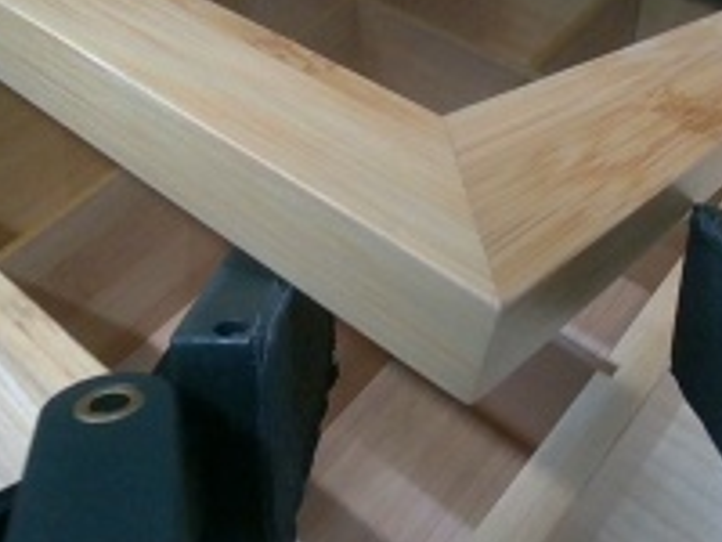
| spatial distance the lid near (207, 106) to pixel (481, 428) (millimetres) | 166 |
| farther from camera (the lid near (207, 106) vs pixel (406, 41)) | pixel (406, 41) |
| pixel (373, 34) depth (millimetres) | 260 |
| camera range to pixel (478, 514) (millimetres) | 223 |
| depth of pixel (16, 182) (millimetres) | 283 |
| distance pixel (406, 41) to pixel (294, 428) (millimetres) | 191 |
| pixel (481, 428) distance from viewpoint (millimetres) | 237 |
